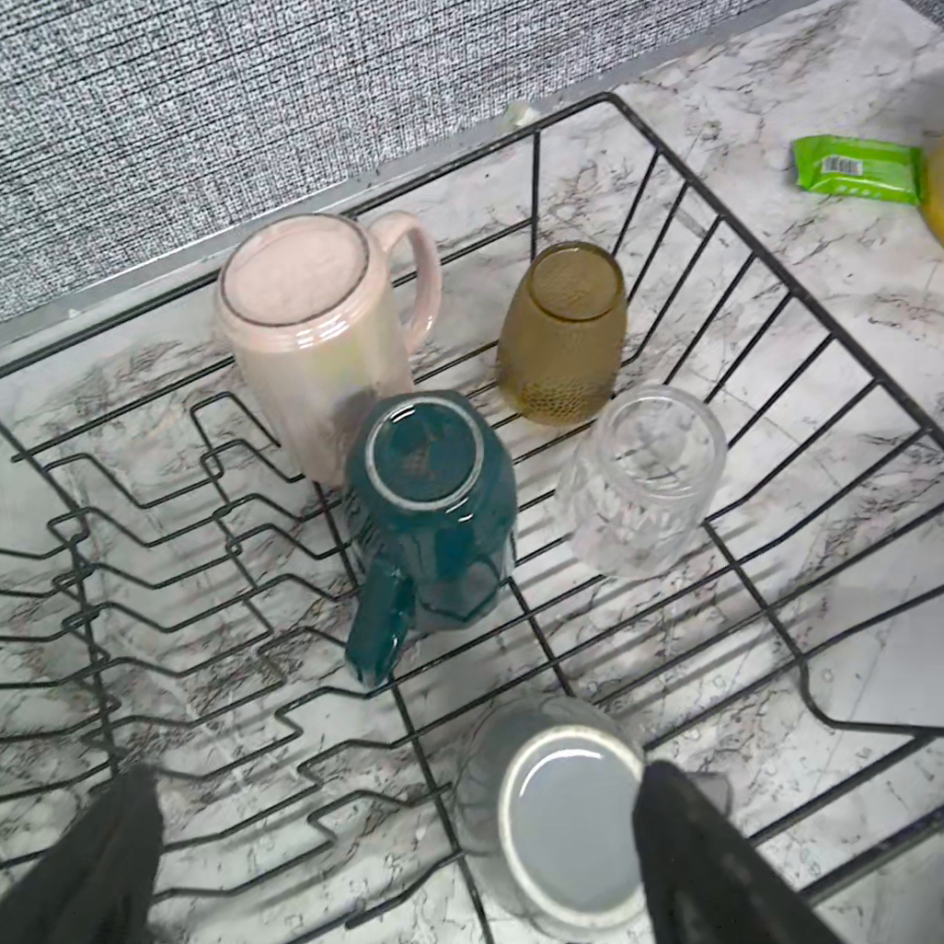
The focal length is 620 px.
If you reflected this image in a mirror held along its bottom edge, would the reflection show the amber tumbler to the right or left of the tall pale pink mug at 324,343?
right
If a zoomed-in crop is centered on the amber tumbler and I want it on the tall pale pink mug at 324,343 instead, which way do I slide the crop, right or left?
left
